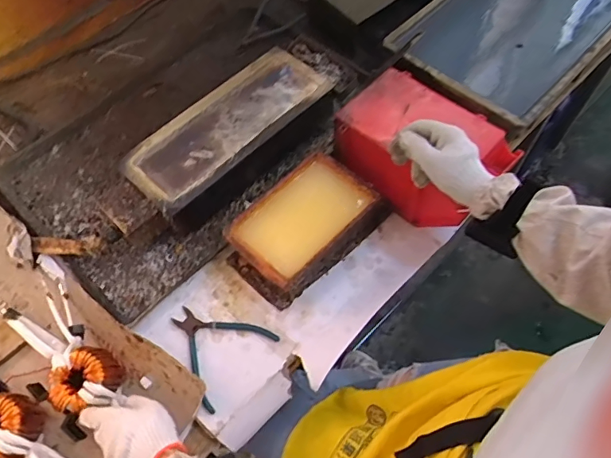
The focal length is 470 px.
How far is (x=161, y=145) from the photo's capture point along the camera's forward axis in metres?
0.735

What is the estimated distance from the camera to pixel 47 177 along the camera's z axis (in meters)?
0.815

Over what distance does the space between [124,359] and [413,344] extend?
107.2 cm

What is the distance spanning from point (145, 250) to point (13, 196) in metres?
0.266

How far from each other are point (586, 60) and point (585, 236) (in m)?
0.477

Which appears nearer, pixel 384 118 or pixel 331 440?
pixel 331 440

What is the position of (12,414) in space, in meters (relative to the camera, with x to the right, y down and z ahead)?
(-0.365, 0.231, 0.585)

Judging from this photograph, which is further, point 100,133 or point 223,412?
point 100,133

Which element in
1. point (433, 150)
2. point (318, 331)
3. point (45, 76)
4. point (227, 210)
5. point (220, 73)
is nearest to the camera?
point (433, 150)

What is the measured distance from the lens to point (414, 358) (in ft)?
4.944

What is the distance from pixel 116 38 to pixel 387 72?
600 millimetres

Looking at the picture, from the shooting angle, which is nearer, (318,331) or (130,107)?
(318,331)

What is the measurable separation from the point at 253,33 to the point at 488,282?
1.125 m

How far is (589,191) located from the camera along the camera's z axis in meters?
1.776

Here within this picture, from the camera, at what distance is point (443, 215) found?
66.1 centimetres

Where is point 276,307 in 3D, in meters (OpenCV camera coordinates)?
(-0.042, 0.112, 0.673)

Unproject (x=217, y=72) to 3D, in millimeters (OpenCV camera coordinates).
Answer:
(-161, -287, 862)

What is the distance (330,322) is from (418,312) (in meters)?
0.985

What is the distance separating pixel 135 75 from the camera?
3.021 feet

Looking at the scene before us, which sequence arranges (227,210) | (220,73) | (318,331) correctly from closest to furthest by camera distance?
(318,331)
(227,210)
(220,73)

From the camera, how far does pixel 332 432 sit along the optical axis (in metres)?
0.632

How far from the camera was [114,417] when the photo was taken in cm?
52.9

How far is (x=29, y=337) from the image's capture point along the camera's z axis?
2.122 feet
